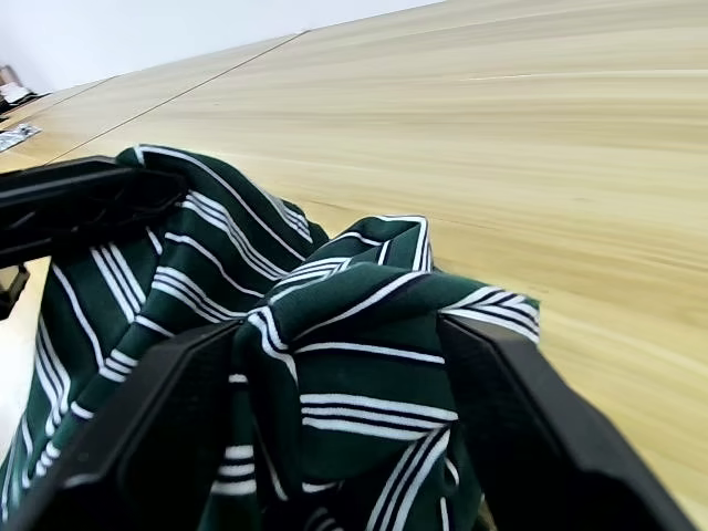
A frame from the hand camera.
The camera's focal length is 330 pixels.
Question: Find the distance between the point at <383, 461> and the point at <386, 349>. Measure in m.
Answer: Around 0.032 metres, point to point.

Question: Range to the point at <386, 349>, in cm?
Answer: Depth: 10.4 centimetres.

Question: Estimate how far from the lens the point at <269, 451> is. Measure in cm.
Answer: Around 9.4 centimetres.

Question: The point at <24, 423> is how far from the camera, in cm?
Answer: Depth: 14.0 centimetres.

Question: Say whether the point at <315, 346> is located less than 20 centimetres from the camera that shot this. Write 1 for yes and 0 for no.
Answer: 1

